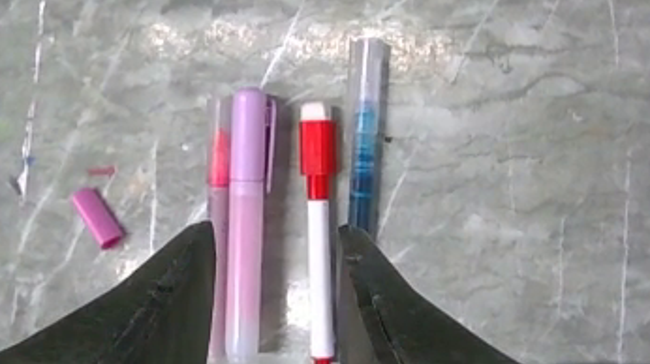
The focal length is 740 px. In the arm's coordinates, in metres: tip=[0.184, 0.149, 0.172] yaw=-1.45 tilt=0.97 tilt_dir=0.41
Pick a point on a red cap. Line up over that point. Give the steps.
Red cap: at (318, 150)
Where the gripper would land: (446, 212)
Offset right in the image ≈ -0.051 m
Offset up in the image ≈ 0.025 m
Image right, in the arm's axes = (cos(yaw), sin(yaw)) = (cos(-1.45), sin(-1.45)) = (0.121, -0.993)
Image up, in the arm's axes = (-sin(yaw), cos(yaw)) = (0.993, 0.121)
Move = offset right · image right + offset up · image up = -0.051 · (0.121, -0.993) + 0.025 · (0.993, 0.121) = (0.019, 0.054) m
Goal = tip + move = (0.184, 0.149) + (0.019, 0.054) = (0.203, 0.203) m
Length of the move = √(0.019² + 0.054²) = 0.057 m
Lined up before the move (within 0.02 m)? 0.057 ≥ 0.02, so no
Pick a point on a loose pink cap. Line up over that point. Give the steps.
Loose pink cap: at (98, 216)
Where the gripper would land: (446, 212)
Offset right in the image ≈ -0.165 m
Offset up in the image ≈ -0.004 m
Image right, in the arm's axes = (cos(yaw), sin(yaw)) = (cos(-1.45), sin(-1.45)) = (0.121, -0.993)
Image up, in the arm's axes = (-sin(yaw), cos(yaw)) = (0.993, 0.121)
Move = offset right · image right + offset up · image up = -0.165 · (0.121, -0.993) + (-0.004) · (0.993, 0.121) = (-0.024, 0.163) m
Goal = tip + move = (0.184, 0.149) + (-0.024, 0.163) = (0.160, 0.312) m
Length of the move = √((-0.024)² + 0.163²) = 0.165 m
Lined up before the move (within 0.02 m)? 0.165 ≥ 0.02, so no
